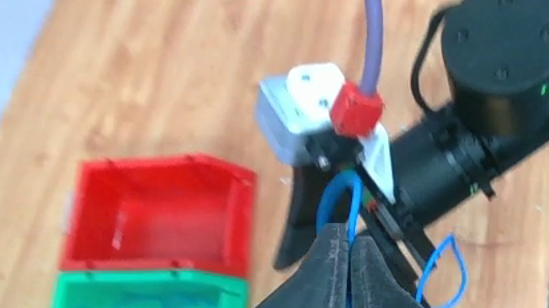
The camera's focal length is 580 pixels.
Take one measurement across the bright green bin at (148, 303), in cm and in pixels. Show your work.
Real span ~ 18.5 cm
Opposite edges: (53, 302), (246, 302)
Apparent span = 246 - 53 = 193 px
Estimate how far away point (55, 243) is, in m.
0.67
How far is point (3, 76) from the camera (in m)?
0.74
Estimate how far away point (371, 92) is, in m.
0.26
